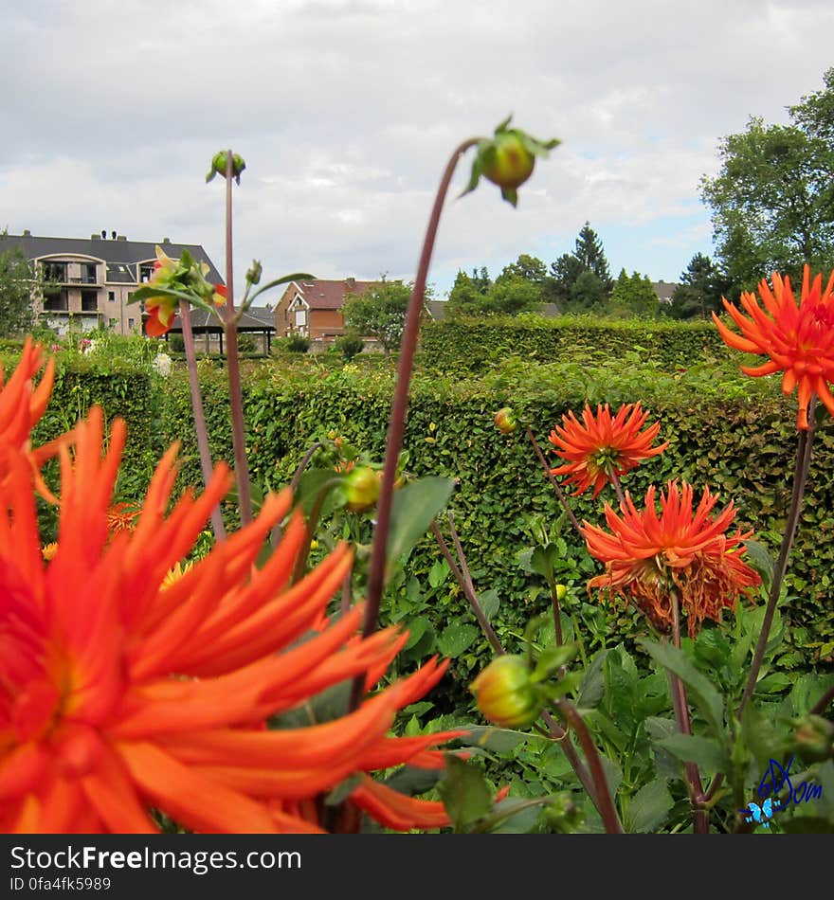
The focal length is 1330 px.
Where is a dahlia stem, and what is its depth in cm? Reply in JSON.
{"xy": [403, 407], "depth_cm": 95.5}
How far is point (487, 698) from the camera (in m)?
0.973
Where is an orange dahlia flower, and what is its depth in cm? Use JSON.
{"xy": [671, 557], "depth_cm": 108.7}
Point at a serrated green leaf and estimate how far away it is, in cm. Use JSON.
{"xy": [414, 513], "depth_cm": 96.2}
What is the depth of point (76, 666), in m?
0.932
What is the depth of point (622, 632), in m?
1.585
